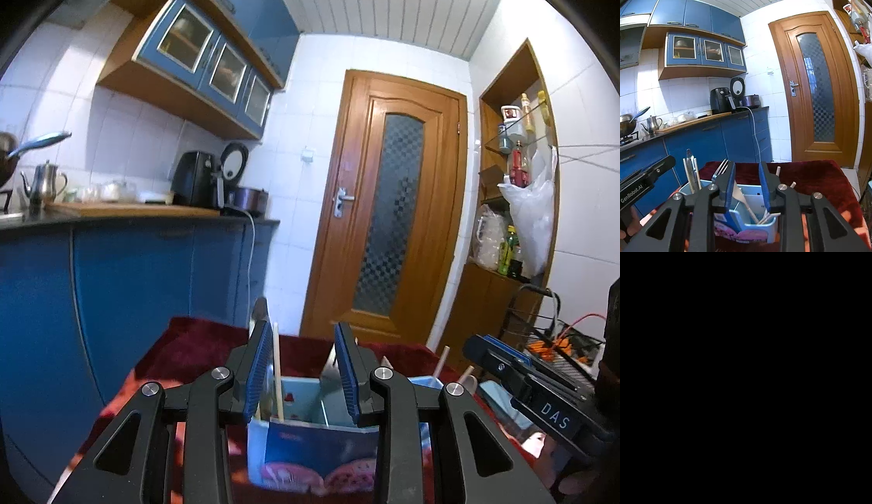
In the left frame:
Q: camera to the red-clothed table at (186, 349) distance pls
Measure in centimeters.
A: 35.0
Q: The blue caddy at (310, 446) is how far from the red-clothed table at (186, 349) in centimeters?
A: 29.5
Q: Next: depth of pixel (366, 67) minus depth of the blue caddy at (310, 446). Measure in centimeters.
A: 106.1
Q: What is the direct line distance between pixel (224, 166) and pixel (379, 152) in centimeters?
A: 93.8
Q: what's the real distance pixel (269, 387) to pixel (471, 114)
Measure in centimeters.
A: 184.9
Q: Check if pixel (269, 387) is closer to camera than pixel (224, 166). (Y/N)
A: Y
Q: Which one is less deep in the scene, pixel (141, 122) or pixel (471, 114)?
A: pixel (141, 122)
